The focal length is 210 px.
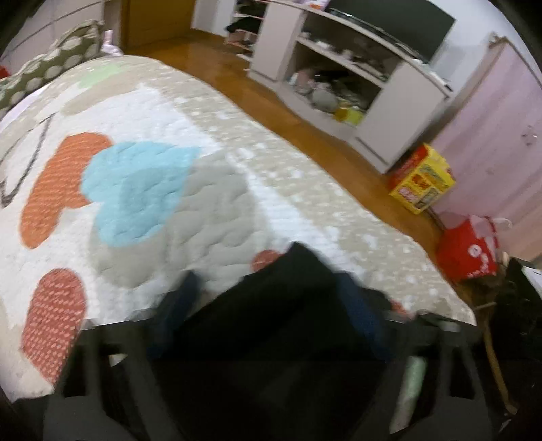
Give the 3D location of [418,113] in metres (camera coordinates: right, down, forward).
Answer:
(0.751, -0.544, 0.737)

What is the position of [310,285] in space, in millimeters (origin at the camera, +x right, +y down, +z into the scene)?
(25, 37, 118)

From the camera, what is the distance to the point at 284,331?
10.3 centimetres

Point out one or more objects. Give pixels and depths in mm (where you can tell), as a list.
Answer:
- black pants (281,288): 114 mm
- red bag (471,251)
- quilted bedspread (136,187): 123 mm
- polka-dot pillow (61,58)

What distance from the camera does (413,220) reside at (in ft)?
3.230

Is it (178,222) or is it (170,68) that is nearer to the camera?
(178,222)

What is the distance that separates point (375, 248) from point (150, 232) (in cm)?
17.9

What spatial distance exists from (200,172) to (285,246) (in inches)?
3.15

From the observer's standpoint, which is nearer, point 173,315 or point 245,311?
point 173,315

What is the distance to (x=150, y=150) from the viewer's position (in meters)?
0.137

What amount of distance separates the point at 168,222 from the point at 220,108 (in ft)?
0.499

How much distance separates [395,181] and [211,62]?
1.685 m

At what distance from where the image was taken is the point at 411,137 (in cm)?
84.0

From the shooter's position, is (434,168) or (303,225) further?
(434,168)

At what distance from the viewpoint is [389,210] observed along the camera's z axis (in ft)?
3.130

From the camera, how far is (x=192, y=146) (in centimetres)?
15.2

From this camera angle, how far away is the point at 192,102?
18.0cm

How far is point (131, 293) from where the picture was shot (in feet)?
0.313
